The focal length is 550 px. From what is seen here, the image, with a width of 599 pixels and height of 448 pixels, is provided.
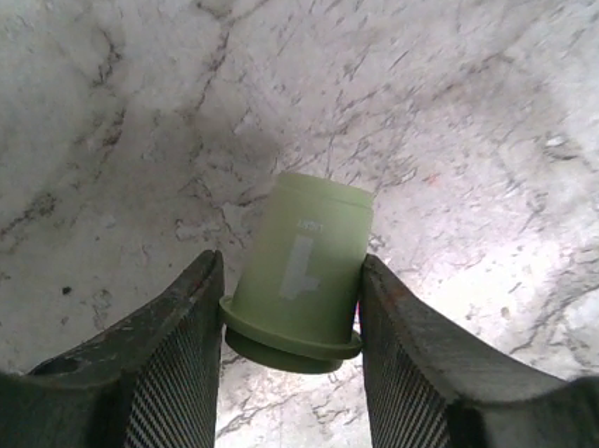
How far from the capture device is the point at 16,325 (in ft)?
0.587

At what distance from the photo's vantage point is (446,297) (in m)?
0.189

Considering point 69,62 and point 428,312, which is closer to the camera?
point 428,312

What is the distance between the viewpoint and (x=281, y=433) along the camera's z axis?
192mm

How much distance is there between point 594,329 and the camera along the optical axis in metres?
0.195

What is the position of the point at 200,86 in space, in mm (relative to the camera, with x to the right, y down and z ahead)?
(-31, -44, 173)

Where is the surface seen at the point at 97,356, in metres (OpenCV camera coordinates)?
(-0.029, 0.019, 0.080)

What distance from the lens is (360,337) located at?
0.136m

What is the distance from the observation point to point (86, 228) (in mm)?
176

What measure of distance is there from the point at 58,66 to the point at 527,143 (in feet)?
0.507

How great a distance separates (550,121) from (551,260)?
0.157 ft

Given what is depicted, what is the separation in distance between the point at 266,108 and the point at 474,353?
114mm

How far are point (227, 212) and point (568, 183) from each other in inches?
4.58

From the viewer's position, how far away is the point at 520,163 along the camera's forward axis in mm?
185

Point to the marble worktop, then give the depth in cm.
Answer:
[511, 70], 18.0 cm

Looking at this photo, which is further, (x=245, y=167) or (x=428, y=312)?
(x=245, y=167)

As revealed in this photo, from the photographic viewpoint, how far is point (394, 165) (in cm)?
18.1

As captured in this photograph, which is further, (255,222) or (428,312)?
(255,222)
